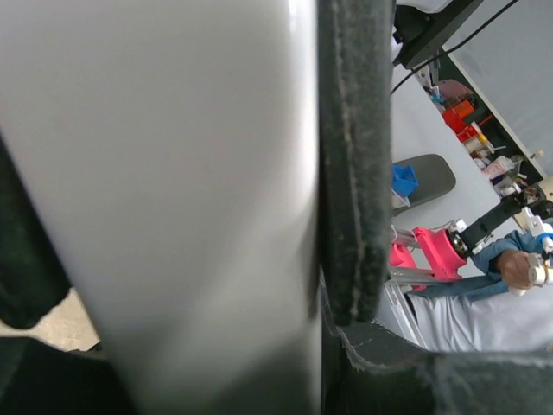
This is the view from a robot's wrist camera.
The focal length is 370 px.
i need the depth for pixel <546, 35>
2.390 meters.
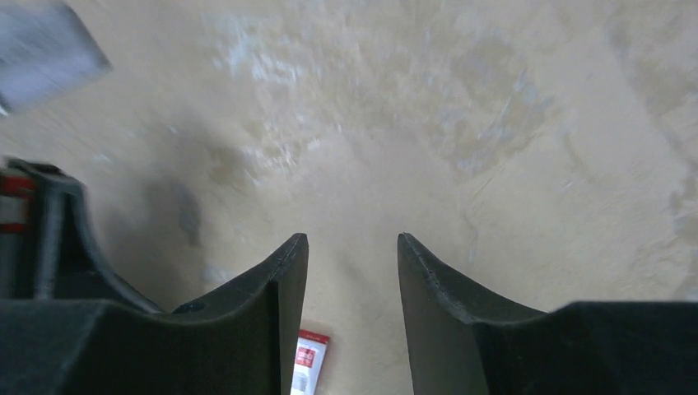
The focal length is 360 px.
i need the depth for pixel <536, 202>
0.220 meters.
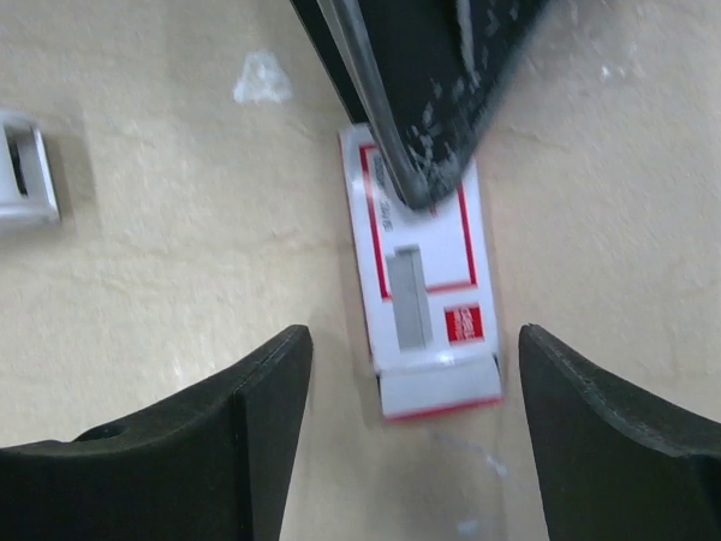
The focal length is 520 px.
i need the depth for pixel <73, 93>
0.162 meters.
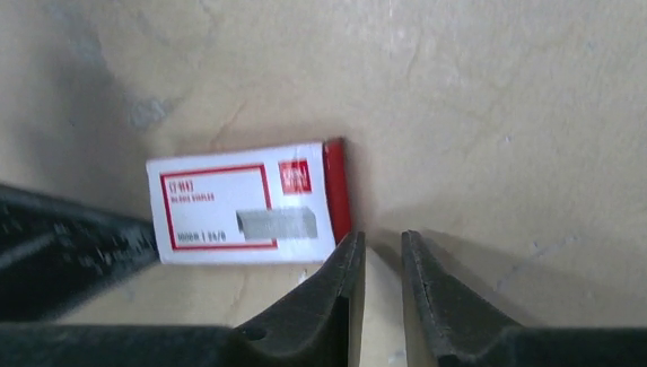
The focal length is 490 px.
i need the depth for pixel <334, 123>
0.157 meters.
